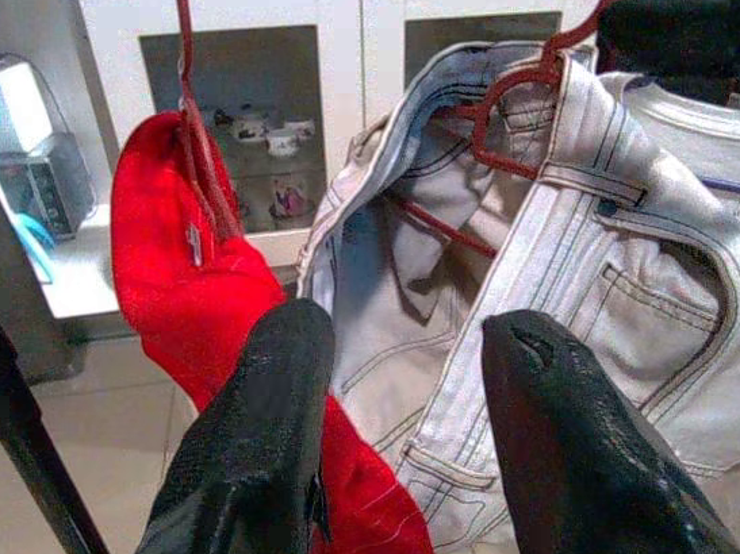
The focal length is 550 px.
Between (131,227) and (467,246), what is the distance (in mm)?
218

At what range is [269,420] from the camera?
2.58 inches

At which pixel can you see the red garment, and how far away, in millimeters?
(196, 245), 287 millimeters

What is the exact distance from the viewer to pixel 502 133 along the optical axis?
1.112 ft

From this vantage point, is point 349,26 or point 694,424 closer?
point 694,424

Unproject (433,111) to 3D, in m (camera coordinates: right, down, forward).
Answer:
(0.040, -0.105, 0.353)

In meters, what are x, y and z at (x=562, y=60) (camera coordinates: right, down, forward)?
(0.100, -0.113, 0.290)

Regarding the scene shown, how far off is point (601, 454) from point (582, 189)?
24.5 centimetres

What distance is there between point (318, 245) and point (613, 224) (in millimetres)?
164

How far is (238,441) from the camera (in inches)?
2.48

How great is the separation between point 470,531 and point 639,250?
0.176m

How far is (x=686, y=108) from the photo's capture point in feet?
1.218

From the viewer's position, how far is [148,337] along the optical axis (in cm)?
25.4

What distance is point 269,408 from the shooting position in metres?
0.067

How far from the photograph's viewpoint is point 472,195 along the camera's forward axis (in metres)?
0.376

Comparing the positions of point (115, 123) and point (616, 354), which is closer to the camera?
point (616, 354)

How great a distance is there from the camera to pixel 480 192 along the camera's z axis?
0.373 m

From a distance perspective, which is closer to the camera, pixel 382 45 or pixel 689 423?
pixel 689 423
